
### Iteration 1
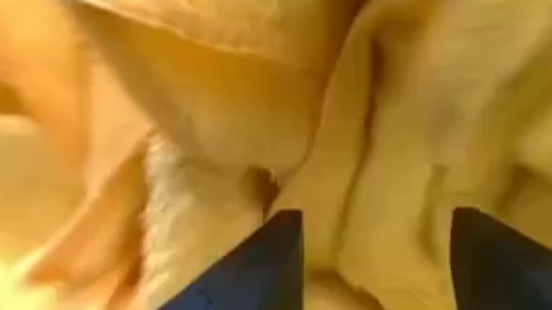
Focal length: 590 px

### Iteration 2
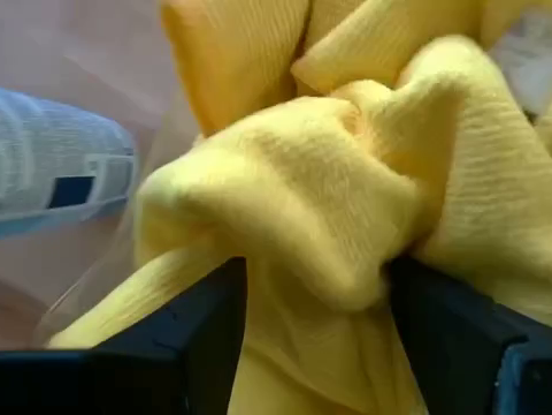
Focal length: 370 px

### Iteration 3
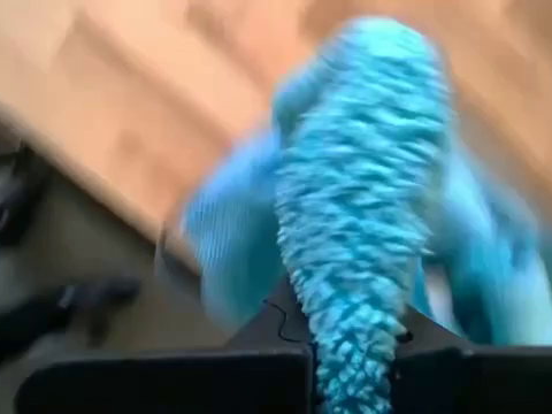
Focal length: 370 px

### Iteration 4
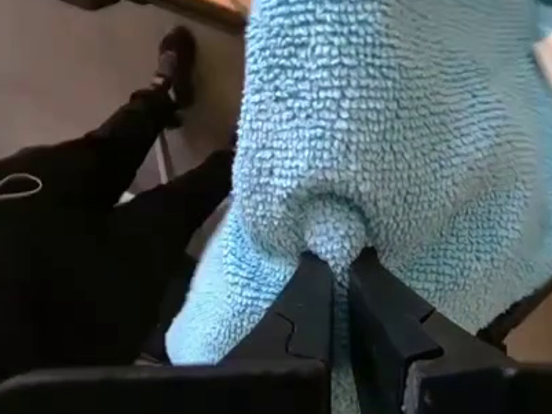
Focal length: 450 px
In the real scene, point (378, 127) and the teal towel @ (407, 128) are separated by 0.8 cm, point to point.
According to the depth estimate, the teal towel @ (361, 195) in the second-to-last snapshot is 7.4 cm from the camera.
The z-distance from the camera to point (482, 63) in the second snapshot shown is 8.9 cm.
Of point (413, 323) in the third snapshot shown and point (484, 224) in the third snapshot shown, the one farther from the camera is point (484, 224) in the third snapshot shown.
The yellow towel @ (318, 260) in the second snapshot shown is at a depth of 9.0 cm.
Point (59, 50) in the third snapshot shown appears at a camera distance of 27.1 cm.
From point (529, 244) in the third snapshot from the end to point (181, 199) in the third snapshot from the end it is 8.2 cm.
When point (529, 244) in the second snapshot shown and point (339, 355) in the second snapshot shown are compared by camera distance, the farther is point (339, 355) in the second snapshot shown.
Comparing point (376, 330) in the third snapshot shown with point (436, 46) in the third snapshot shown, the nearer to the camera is point (376, 330) in the third snapshot shown.
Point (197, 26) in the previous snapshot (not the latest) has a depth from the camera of 26.1 cm.
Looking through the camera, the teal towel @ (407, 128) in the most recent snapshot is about 10.4 cm away.
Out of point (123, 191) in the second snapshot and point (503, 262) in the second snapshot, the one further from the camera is point (123, 191) in the second snapshot.
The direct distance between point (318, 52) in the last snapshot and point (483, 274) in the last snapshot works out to 7.4 cm.
